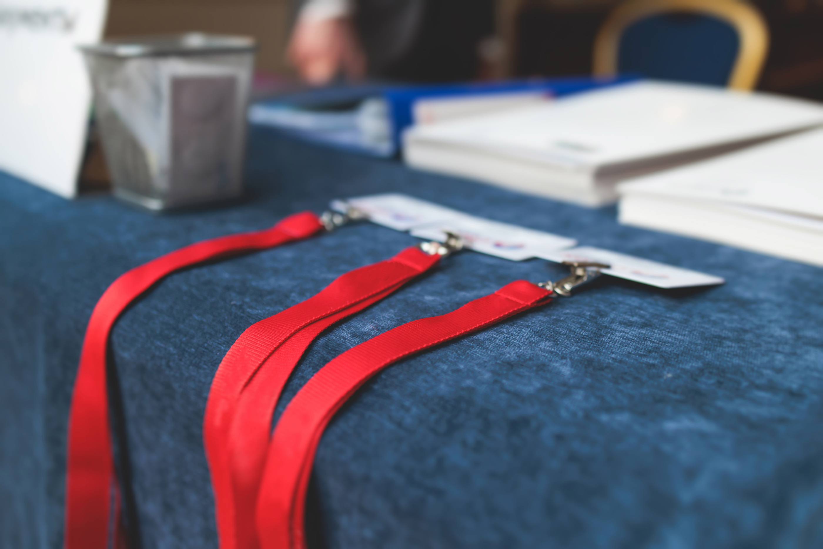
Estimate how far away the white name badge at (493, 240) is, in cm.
52.4
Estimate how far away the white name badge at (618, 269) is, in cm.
44.5
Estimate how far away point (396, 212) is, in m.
0.598
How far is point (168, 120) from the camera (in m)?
0.577
